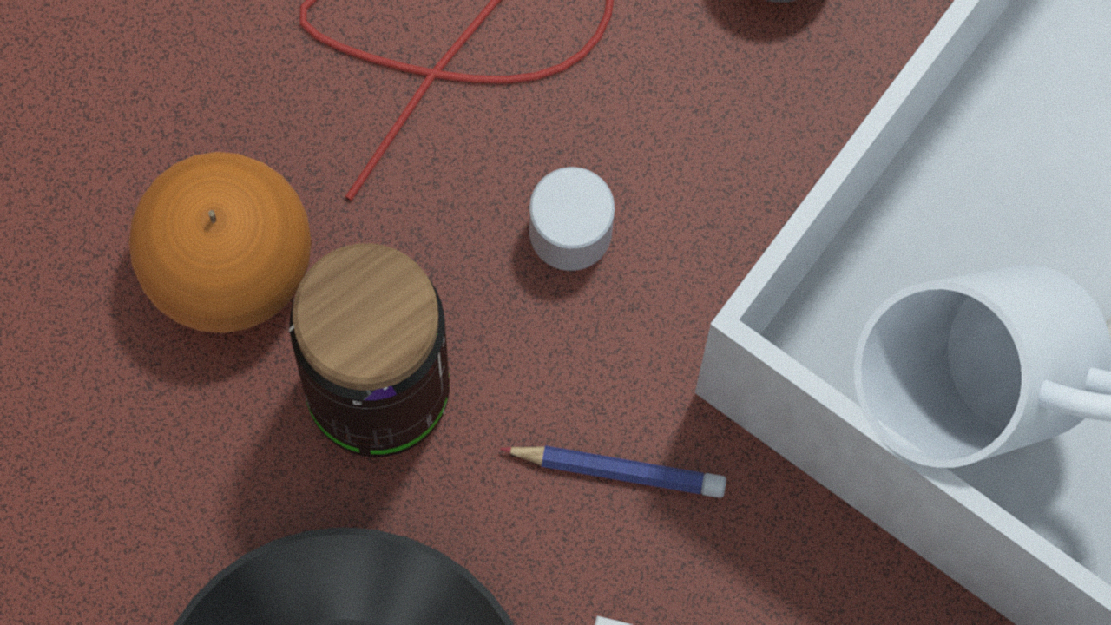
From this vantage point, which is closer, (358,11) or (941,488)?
(941,488)

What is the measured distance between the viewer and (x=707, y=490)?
1.455 metres

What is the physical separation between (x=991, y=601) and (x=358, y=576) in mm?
261

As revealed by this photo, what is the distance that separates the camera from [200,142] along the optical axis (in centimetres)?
149.7

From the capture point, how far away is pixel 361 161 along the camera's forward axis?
1.496m

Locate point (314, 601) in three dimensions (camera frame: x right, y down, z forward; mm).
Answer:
(-99, 119, 1441)

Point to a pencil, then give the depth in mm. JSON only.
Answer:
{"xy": [622, 470], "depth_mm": 1456}

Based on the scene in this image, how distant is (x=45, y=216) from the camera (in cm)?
148.8

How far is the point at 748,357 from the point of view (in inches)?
53.64

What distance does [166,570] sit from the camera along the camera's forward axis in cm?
145.2

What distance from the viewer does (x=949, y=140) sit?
1498 mm

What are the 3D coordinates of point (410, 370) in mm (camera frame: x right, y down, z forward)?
(-55, 22, 1343)

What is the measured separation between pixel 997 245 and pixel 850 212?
0.214 feet

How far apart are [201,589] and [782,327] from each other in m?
0.267

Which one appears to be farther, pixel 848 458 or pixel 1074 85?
pixel 1074 85

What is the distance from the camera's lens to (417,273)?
134.6 centimetres

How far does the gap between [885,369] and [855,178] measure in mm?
86
